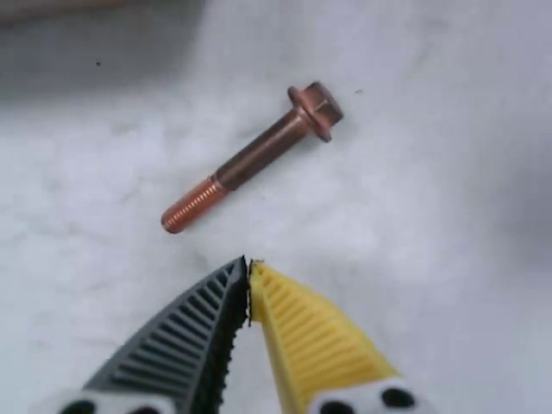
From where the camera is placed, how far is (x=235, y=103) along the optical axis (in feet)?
0.435

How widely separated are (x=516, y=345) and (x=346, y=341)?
11.9cm

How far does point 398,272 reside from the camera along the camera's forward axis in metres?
0.158

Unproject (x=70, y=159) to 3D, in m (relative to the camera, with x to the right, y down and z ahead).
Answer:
(-0.076, -0.018, 0.142)

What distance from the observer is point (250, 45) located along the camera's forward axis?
0.124 m

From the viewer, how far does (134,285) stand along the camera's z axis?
0.166 metres

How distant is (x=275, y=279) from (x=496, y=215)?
8.9 cm

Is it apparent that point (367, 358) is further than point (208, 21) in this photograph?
No

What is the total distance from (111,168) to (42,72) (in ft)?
0.124

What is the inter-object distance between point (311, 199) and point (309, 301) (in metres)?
0.048

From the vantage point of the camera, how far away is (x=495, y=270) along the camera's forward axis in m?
0.155

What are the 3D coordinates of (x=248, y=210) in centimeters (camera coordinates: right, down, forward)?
(-1.1, 0.1, 14.9)

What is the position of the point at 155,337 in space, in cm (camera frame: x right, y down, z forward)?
(-3.0, 3.1, 9.4)

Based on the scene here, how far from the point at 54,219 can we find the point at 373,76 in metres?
0.131

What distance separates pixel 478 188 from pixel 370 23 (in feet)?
0.230

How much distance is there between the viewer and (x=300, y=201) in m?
0.147

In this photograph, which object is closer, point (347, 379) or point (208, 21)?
point (347, 379)

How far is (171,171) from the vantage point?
0.144 meters

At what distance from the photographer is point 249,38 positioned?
0.124m

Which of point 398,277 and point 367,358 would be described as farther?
point 398,277

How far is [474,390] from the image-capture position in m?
0.182
